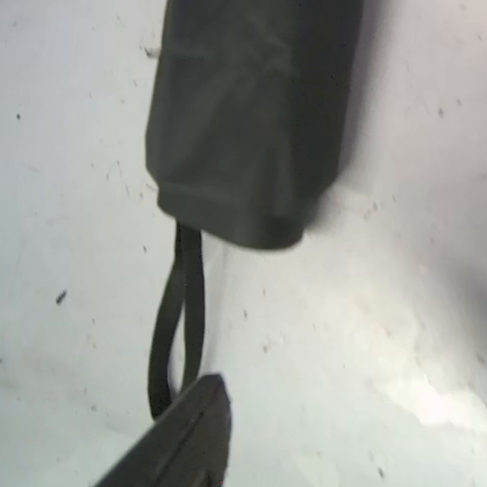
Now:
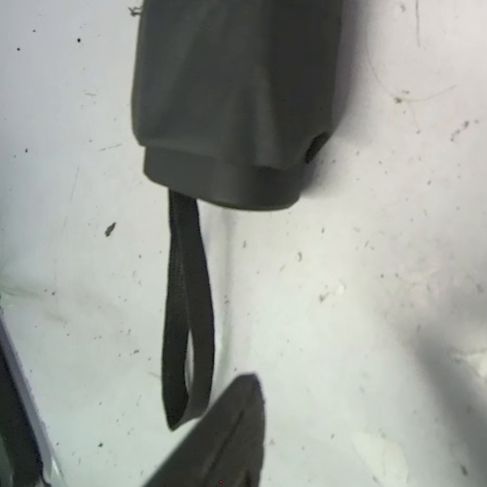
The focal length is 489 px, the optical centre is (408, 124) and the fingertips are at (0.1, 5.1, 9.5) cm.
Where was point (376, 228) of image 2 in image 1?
[308, 289]
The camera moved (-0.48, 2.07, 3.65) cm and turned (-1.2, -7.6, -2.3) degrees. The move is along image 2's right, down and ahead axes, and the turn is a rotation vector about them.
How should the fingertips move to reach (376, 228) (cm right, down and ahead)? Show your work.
Same point in image 1: (308, 289)
Lens distortion: small, but non-square pixels can throw off triangulation
Depth by eye ≈ 12.6 cm
Right of the camera ≈ -0.8 cm
Down from the camera ≈ 2.5 cm
From the fingertips = (right, down, depth) - fingertips = (-0.8, 2.5, 12.6) - (0.1, 5.1, 9.5) = (-0.9, -2.6, 3.1) cm
Between the fingers? no
